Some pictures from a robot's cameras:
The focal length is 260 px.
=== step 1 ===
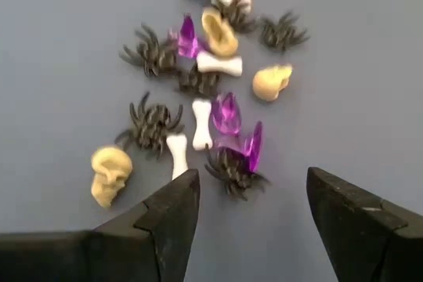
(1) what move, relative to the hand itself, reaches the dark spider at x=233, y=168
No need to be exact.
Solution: Left 8 mm, up 3 mm, forward 10 mm.
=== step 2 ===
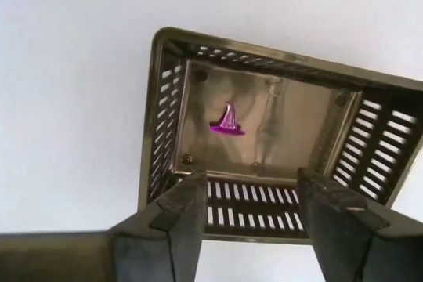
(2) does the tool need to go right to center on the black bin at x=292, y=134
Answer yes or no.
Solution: Yes.
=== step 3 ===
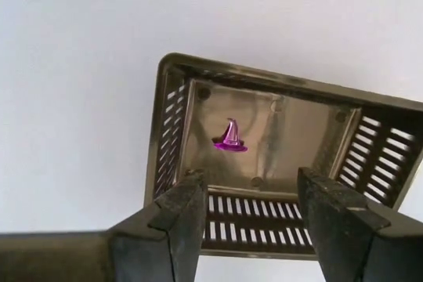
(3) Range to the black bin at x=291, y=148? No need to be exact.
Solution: Approximately 189 mm.
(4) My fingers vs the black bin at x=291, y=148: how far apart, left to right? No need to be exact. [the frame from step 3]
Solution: Right 36 mm.
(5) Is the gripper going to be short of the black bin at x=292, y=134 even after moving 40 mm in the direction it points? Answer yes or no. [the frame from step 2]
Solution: Yes.
